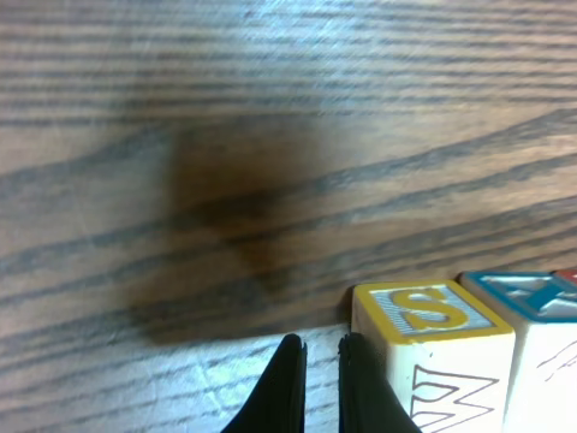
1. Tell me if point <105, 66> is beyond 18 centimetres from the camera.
No
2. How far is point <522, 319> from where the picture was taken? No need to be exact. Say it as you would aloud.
Eight centimetres
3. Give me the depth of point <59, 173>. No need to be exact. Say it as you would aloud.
Nine centimetres
